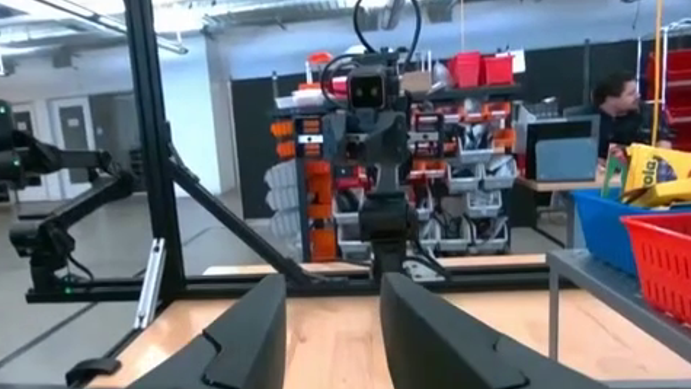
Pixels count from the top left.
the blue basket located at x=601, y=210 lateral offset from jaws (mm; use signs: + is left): -237
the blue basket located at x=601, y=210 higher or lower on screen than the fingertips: higher
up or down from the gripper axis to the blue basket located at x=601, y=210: down
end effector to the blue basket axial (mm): 256
